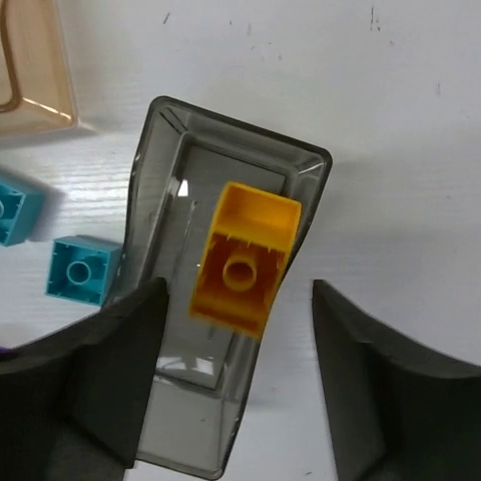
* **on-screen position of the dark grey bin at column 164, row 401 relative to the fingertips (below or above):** below
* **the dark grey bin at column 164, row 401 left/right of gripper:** left
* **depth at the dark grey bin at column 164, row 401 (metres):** 0.226
